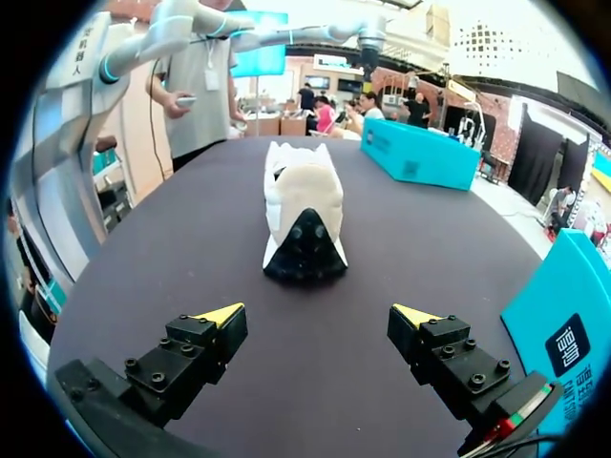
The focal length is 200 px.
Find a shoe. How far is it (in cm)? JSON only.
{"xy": [304, 193], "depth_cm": 16.8}
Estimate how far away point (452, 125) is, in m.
4.46
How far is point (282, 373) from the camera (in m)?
0.13
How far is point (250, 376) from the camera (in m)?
0.12
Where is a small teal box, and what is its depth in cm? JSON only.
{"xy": [414, 155], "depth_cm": 44.6}
